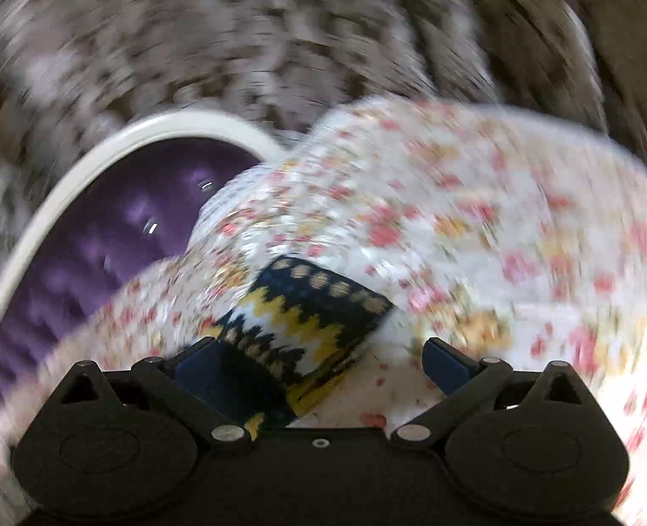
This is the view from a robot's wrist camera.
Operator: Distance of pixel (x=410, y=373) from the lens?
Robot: 147 mm.
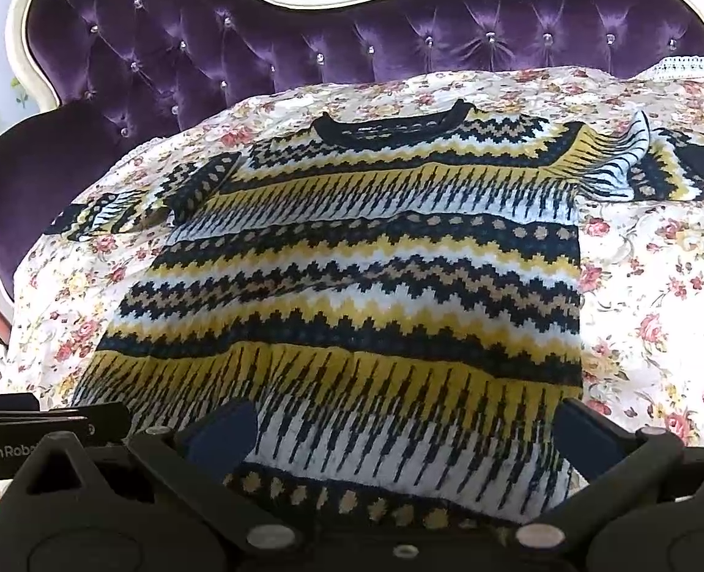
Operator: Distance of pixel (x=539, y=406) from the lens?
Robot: 222 mm.
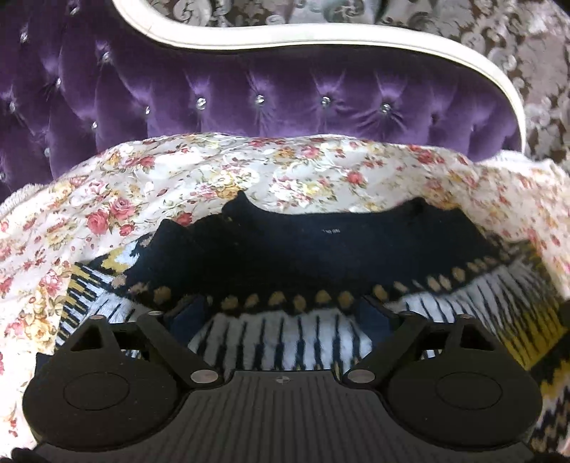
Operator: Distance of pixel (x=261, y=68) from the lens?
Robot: 324 mm.
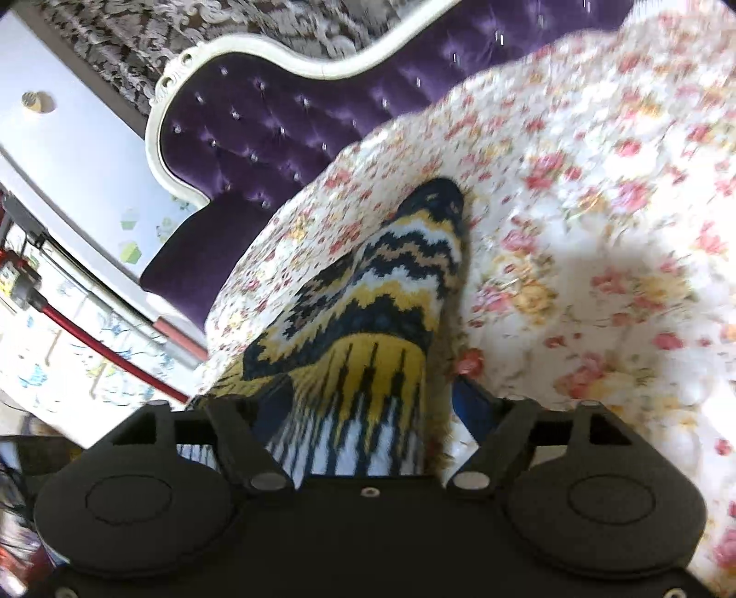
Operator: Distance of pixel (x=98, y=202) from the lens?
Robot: 711 mm.
